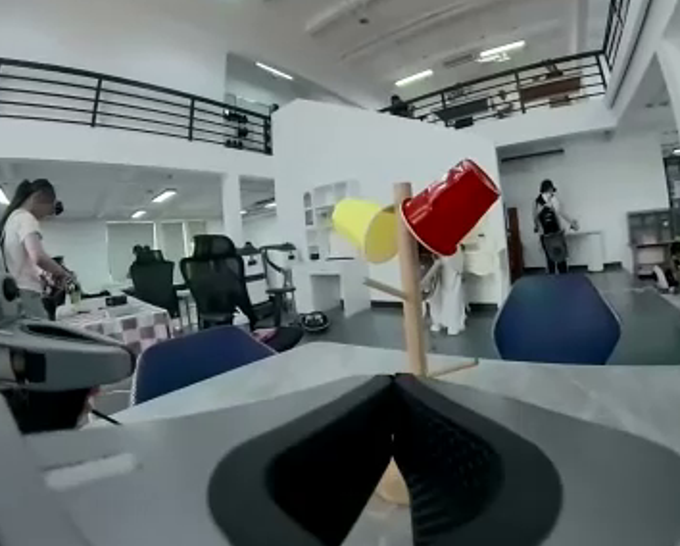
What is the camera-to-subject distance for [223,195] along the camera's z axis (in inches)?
190.09

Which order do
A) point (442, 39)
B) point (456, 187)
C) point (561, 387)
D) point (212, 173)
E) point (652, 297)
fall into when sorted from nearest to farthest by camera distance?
point (456, 187) < point (561, 387) < point (652, 297) < point (212, 173) < point (442, 39)

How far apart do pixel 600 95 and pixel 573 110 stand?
0.585m

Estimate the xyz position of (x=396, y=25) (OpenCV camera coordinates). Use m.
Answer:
(1.085, -5.664, 5.186)

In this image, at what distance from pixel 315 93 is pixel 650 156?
739.8cm

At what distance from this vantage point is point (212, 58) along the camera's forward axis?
445.1 cm

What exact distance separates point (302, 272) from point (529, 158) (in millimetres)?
4390

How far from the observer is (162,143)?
4087mm

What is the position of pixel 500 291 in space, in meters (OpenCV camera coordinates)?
(1.662, 0.228, 2.753)

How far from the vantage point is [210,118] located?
15.454 ft

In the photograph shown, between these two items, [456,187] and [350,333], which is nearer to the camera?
[456,187]

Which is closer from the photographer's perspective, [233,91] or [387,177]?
[387,177]

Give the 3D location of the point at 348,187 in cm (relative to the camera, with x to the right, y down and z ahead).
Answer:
(10.6, -125.3, 416.0)

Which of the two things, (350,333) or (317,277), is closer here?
(350,333)

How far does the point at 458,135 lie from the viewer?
3149mm

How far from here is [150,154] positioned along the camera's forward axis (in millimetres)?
3995

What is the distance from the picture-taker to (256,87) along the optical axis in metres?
5.797

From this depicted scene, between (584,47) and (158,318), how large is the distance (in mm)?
8143

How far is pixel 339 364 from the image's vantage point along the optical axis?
2.284 ft

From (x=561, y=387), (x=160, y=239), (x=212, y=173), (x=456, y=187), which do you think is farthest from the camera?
(x=160, y=239)

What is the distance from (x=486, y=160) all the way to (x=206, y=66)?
5.084 metres

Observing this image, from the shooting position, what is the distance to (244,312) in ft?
6.939

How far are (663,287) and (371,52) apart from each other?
26.276ft
